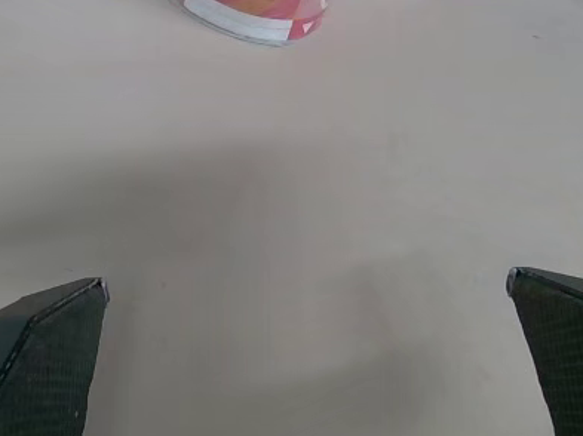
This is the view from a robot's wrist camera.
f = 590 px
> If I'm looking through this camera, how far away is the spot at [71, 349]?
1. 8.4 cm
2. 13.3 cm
1
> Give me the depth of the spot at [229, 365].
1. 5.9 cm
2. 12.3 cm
2
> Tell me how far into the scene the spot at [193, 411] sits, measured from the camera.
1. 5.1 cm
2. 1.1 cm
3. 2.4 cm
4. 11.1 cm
4
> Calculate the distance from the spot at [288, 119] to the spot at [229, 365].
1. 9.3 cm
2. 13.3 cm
1
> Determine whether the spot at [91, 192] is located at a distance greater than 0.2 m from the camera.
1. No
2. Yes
1
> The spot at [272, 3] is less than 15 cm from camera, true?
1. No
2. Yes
1
